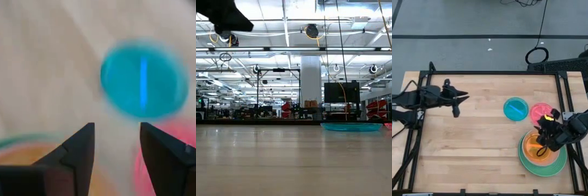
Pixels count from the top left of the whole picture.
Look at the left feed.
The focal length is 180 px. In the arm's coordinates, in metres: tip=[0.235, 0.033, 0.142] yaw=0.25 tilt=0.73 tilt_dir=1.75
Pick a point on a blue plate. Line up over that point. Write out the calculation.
Blue plate: at (144, 79)
Spot straight below the gripper: (100, 151)
Offset right in the image ≈ 0.080 m
Offset up in the image ≈ 0.124 m
Image right, in the arm's axes = (cos(yaw), sin(yaw)) = (cos(0.25), sin(0.25)) = (0.969, 0.247)
Image up, in the arm's axes = (-sin(yaw), cos(yaw)) = (-0.247, 0.969)
Move = offset right × image right + offset up × image up = 0.080 × (0.969, 0.247) + 0.124 × (-0.247, 0.969) = (0.047, 0.140) m
Goal = tip + move = (0.235, 0.033) + (0.047, 0.140) = (0.282, 0.173) m
Distance to move = √(0.047² + 0.140²) = 0.148 m
Lined up before moving (within 0.02 m)? 0.148 ≥ 0.02, so no
